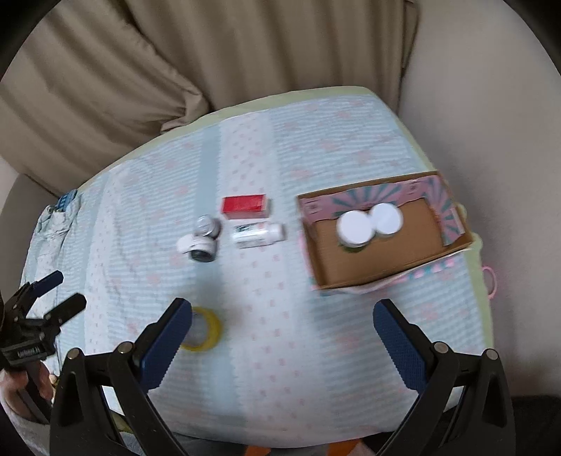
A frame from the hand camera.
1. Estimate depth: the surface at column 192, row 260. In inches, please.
Its depth is about 19.5 inches.
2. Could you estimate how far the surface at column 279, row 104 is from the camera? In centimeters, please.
Roughly 65.9 centimeters.
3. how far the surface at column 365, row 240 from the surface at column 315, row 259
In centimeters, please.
approx 10.4 centimeters
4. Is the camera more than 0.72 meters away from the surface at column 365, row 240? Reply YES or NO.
NO
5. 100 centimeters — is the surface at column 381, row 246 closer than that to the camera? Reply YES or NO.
YES
